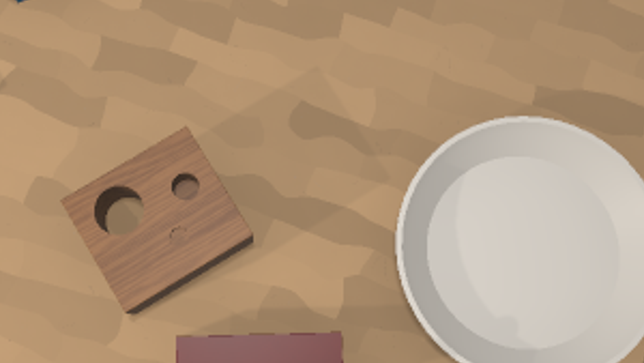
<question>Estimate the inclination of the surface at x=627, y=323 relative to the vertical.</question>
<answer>47°</answer>
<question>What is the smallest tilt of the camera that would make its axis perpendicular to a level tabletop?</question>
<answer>11°</answer>
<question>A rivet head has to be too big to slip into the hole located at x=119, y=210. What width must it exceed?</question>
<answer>0.037 m</answer>
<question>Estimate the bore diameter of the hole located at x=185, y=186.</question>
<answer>0.021 m</answer>
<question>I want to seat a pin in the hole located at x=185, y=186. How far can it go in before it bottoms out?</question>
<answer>0.029 m</answer>
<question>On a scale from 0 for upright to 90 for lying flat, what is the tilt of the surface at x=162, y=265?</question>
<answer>90°</answer>
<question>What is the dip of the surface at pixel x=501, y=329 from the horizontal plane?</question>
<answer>0°</answer>
